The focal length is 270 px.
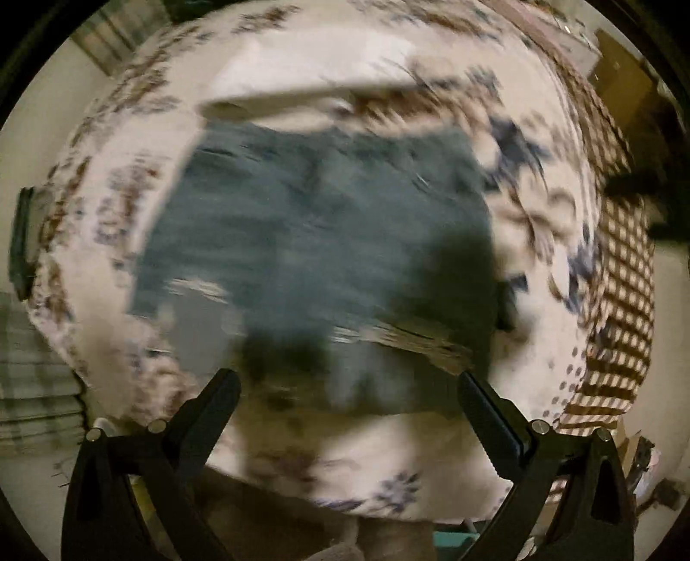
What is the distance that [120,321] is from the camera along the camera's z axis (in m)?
0.31

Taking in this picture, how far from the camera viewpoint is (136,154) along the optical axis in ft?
1.05
